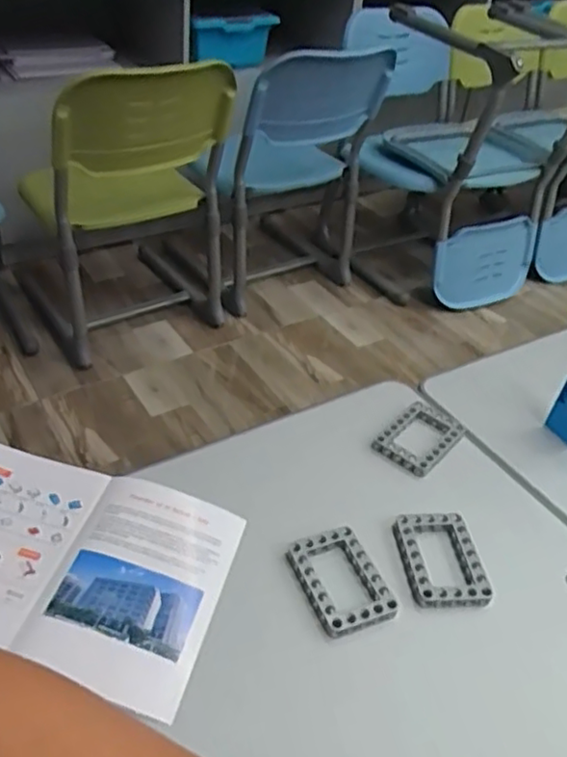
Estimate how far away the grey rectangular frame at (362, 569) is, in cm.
44.1
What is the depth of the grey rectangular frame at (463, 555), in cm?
45.8
